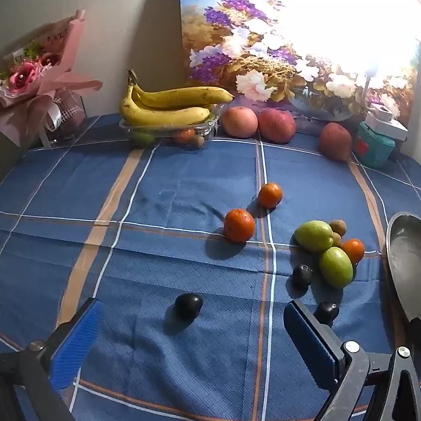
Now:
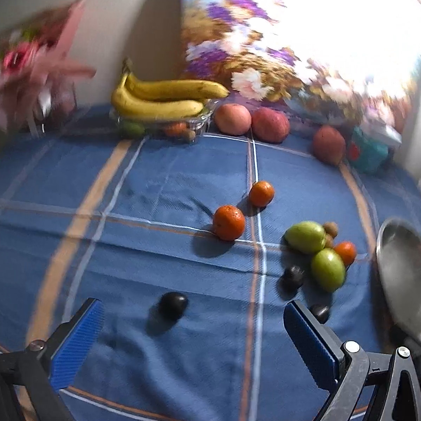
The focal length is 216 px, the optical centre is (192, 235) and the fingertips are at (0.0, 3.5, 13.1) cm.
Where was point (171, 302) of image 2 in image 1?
[187, 302]
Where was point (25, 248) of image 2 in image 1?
[46, 257]
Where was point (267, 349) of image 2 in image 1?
[278, 346]
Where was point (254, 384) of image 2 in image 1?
[266, 379]
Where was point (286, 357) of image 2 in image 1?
[295, 353]
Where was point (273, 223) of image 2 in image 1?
[282, 224]
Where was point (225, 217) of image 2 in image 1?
[234, 221]
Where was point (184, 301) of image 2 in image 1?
[199, 302]
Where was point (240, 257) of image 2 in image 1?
[251, 257]
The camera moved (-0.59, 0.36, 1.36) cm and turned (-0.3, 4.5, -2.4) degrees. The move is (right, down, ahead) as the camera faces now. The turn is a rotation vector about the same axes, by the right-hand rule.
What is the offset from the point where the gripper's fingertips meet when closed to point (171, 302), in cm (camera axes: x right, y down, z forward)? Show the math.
In image 1: (187, 302)
Lens distortion: small
Corrected for the turn = (187, 302) rotated by (0.3, -4.5, 2.4) degrees = (167, 300)
Disparity in x = 167 − 171 = -4 px, too small to triangulate
Depth by eye ≈ 19.5 cm
Right of the camera ≈ -1.9 cm
Down from the camera ≈ 6.2 cm
From the fingertips = (right, down, depth) − fingertips = (-1.9, 6.2, 19.5) − (0.0, 3.5, 13.1) = (-1.9, 2.7, 6.4) cm
Between the fingers? no
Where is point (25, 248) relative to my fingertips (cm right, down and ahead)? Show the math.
In image 1: (46, 257)
Lens distortion: too large to triangulate
Depth by eye ≈ 23.4 cm
Right of the camera ≈ -23.1 cm
Down from the camera ≈ 1.7 cm
From the fingertips = (right, down, depth) − fingertips = (-23.1, 1.7, 23.4) − (0.0, 3.5, 13.1) = (-23.1, -1.8, 10.3) cm
Between the fingers? no
